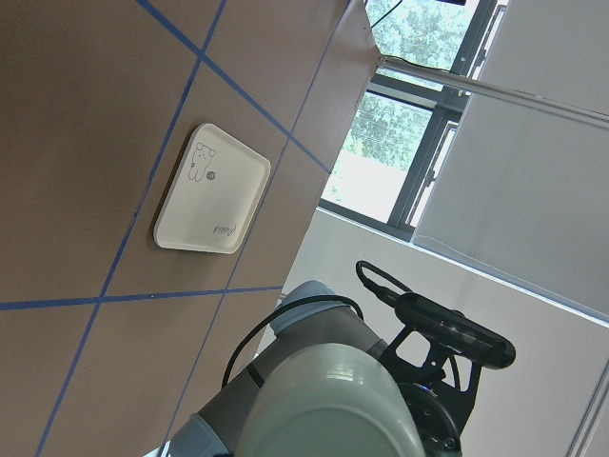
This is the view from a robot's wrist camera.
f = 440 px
<question>Figure out whether point x=149, y=352 or point x=579, y=230 is nearer the camera.</question>
<answer>Point x=149, y=352.</answer>
<question>Depth reading at point x=388, y=436?</question>
<answer>8.5 inches.</answer>
<question>Depth check: which is nearer the camera, point x=337, y=58 or point x=438, y=327?</question>
<answer>Point x=438, y=327.</answer>
<question>How far would I have to move to get from point x=358, y=29 to point x=579, y=230 in a straight line?</question>
<answer>63.9 inches.</answer>
<question>Of point x=358, y=29 and point x=10, y=438, which has the smaller depth?</question>
<answer>Point x=10, y=438.</answer>
<question>How far off is point x=388, y=436 from point x=337, y=58?</question>
<answer>40.7 inches.</answer>
